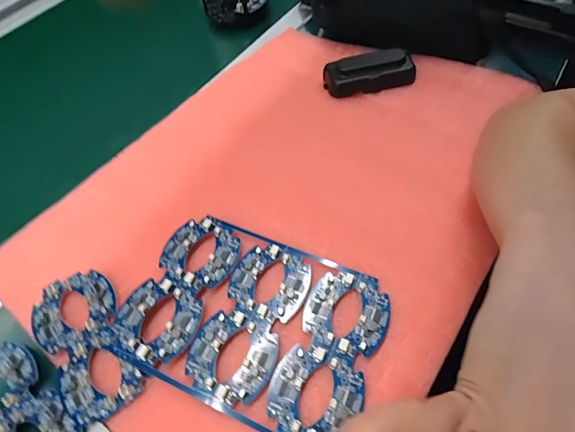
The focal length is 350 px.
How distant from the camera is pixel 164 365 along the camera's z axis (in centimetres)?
27.4

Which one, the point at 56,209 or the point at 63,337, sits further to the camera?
the point at 56,209

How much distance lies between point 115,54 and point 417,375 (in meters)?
0.802

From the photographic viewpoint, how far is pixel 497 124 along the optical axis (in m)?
0.318

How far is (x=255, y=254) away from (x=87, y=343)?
15.4cm

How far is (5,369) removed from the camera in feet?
0.979

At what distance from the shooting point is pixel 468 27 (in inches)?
16.74

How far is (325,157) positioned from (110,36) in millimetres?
614

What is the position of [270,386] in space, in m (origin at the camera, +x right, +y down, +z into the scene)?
(-0.012, 0.127, 0.260)

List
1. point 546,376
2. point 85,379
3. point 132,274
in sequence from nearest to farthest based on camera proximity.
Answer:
point 546,376 < point 85,379 < point 132,274

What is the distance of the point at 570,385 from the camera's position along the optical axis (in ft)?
0.410

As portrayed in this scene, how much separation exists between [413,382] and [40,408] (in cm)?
28.5

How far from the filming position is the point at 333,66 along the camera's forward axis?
422 millimetres

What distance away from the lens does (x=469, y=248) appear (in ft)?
1.002

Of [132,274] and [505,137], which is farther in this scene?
[132,274]

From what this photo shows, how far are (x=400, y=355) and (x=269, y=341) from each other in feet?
0.340

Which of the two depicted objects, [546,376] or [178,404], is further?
[178,404]

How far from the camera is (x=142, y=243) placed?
13.69 inches

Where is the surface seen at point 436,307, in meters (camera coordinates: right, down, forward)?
(0.125, 0.076, 0.283)

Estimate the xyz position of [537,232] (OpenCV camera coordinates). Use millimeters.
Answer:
(120, 8, 162)

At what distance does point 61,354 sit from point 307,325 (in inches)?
8.00

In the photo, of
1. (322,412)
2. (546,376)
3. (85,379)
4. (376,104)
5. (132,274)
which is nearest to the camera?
(546,376)

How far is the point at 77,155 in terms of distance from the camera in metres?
0.699
